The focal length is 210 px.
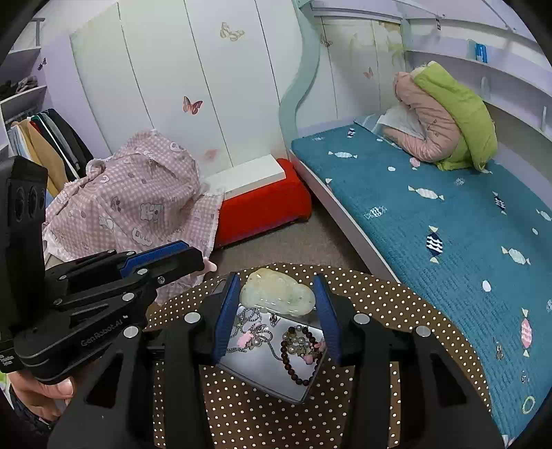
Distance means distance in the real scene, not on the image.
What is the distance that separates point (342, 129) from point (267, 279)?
1480 millimetres

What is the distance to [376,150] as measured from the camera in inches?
41.91

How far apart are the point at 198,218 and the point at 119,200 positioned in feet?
1.753

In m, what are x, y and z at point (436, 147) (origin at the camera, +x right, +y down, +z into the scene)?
(0.792, -0.382, 0.772)

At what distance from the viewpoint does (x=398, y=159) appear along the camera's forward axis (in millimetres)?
964

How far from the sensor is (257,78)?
1057mm

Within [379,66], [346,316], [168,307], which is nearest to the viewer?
[346,316]

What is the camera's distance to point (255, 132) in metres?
1.280

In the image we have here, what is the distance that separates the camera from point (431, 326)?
191 mm

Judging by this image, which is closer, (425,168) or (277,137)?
(425,168)

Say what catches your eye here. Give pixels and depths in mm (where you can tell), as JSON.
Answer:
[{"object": "pink checked cloth", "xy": [131, 200], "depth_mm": 661}, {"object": "round brown polka-dot table", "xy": [397, 311], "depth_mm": 223}, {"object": "white box", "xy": [253, 174], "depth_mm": 1231}, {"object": "teal cover", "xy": [431, 225], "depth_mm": 625}, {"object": "dark bead bracelet", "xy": [298, 366]}, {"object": "pale green jade pendant", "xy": [279, 294], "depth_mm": 114}]

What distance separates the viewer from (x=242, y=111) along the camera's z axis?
46.11 inches

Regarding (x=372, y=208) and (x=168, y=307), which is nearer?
(x=168, y=307)

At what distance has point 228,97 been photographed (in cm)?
109.3

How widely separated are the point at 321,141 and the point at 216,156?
68.0 centimetres

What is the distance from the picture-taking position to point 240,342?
24.3 centimetres

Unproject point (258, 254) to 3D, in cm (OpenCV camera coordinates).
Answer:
(-10.2, 17.8, 128.7)

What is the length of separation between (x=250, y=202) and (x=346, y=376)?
105.9 cm
